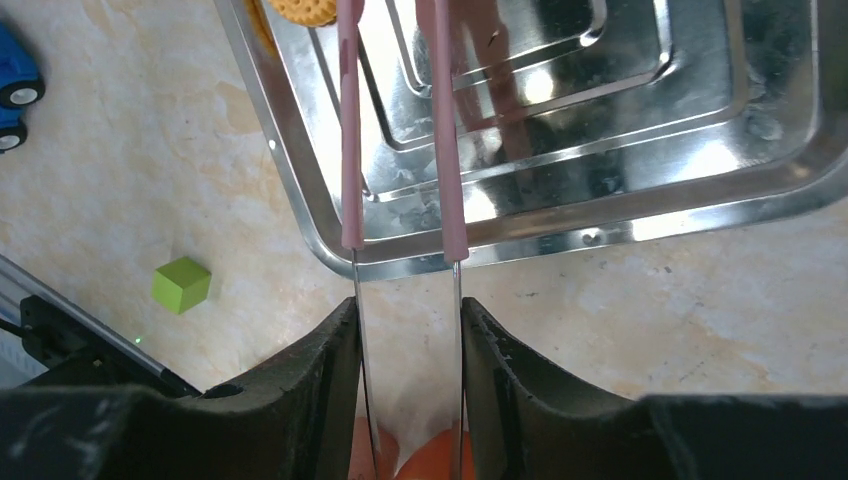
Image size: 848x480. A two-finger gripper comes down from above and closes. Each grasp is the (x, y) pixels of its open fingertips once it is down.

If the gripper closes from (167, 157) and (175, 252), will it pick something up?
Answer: No

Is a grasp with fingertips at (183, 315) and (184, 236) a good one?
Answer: Yes

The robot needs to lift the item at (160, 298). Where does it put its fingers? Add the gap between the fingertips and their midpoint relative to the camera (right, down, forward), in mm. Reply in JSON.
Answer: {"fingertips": [[191, 321], [197, 241]], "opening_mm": 71, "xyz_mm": [-163, 29, 303]}

